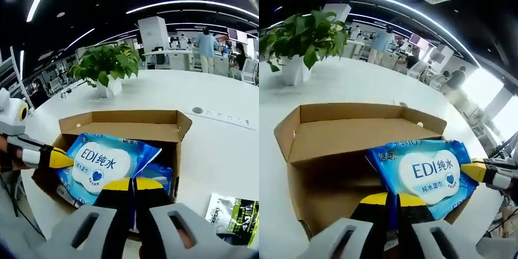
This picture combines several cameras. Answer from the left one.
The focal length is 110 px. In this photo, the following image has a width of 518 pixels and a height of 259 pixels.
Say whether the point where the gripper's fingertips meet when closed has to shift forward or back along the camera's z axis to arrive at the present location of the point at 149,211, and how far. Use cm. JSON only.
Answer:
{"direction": "back", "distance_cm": 7.3}

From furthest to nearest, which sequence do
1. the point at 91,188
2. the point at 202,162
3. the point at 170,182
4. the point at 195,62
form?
the point at 195,62 → the point at 202,162 → the point at 170,182 → the point at 91,188

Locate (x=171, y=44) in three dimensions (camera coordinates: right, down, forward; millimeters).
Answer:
(1838, -3746, 3726)

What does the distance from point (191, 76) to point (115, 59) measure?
1.720ft

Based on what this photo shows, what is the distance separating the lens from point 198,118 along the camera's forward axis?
32.2 centimetres

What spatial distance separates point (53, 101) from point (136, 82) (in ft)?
3.162

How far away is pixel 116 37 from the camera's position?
14.540ft

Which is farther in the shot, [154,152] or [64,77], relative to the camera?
[64,77]

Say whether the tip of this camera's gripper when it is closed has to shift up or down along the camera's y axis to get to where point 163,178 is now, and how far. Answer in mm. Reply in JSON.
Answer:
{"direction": "down", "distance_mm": 20}

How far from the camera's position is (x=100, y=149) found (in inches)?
6.24

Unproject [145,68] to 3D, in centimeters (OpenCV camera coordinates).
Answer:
(53.8, -211.4, 350.3)

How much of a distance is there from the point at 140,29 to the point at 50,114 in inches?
201.17

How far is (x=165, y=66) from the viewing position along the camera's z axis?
3476 millimetres

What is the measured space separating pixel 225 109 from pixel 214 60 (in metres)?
2.376

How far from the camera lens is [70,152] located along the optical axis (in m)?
0.184

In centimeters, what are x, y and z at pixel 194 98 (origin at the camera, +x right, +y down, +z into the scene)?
(28.0, -13.6, 42.1)

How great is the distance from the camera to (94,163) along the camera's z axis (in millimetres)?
144

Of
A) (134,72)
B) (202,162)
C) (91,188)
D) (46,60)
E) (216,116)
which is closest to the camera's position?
(91,188)

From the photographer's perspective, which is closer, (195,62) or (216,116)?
(216,116)

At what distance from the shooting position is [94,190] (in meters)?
0.118

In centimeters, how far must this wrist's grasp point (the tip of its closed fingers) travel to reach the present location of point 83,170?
8.1

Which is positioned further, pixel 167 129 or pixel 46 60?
pixel 46 60

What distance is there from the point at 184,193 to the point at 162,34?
5.193 metres

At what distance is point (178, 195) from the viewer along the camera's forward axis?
0.178 m

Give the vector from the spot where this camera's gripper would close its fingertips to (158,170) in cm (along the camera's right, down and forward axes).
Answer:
(2.8, 0.7, 2.8)

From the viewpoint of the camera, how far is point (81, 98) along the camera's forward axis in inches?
29.30

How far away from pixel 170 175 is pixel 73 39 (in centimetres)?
641.2
